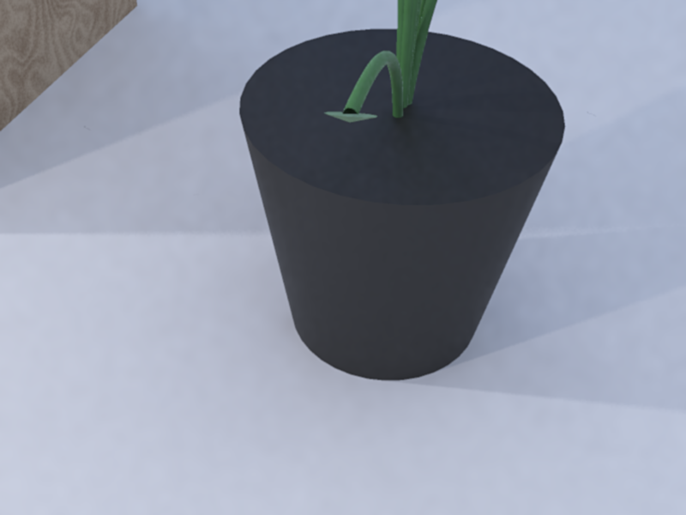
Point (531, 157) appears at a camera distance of 30.4 centimeters.
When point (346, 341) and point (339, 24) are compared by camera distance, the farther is point (339, 24).
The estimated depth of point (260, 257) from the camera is 42.7 centimeters.
